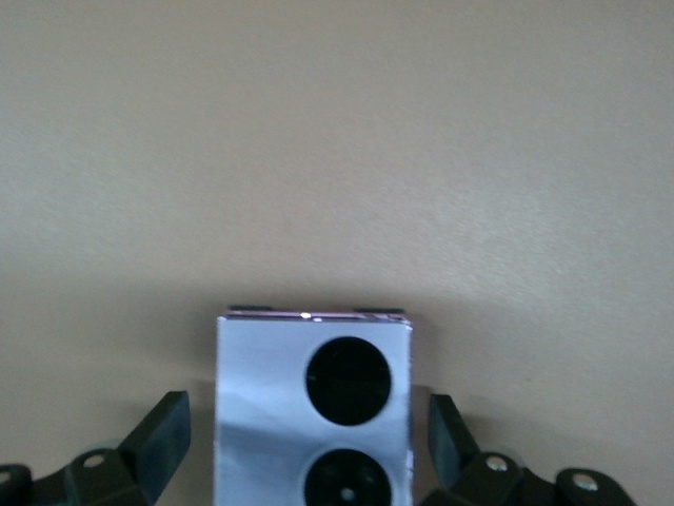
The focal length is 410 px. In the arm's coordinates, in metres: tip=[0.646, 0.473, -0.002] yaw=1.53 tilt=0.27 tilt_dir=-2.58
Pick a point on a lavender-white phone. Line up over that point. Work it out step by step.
Lavender-white phone: at (311, 406)
Going straight down, the gripper lands at: (312, 403)
Gap right in the image ≈ 0.004 m
Gap up in the image ≈ 0.004 m
Image right, in the arm's axes = (cos(yaw), sin(yaw)) = (cos(1.53), sin(1.53)) = (0.041, 0.999)
Image up, in the arm's axes = (-sin(yaw), cos(yaw)) = (-0.999, 0.041)
Move = gap right × image right + gap up × image up = 0.004 × (0.041, 0.999) + 0.004 × (-0.999, 0.041) = (-0.004, 0.004) m
Goal = tip + move = (0.646, 0.473) + (-0.004, 0.004) = (0.642, 0.477) m
Length of the move = √((-0.004)² + 0.004²) = 0.006 m
Lined up before the move (within 0.02 m)? 0.006 < 0.02, so yes
